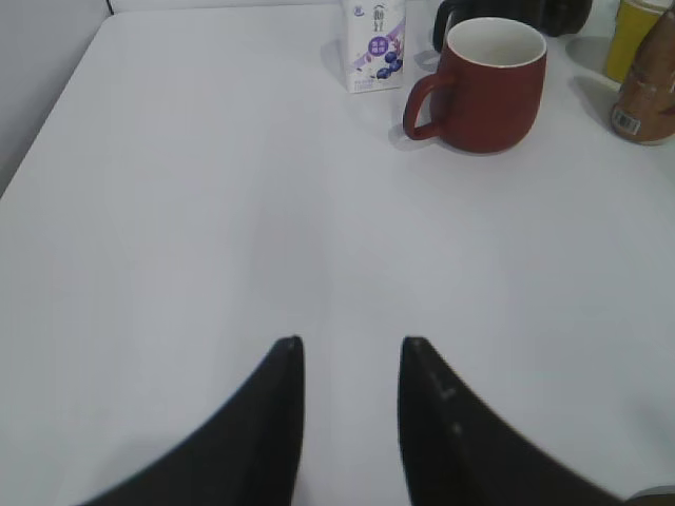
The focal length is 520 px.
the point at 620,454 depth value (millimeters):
277
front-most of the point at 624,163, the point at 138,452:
point at 138,452
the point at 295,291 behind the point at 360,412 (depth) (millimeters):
57
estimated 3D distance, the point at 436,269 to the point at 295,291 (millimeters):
99
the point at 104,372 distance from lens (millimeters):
316
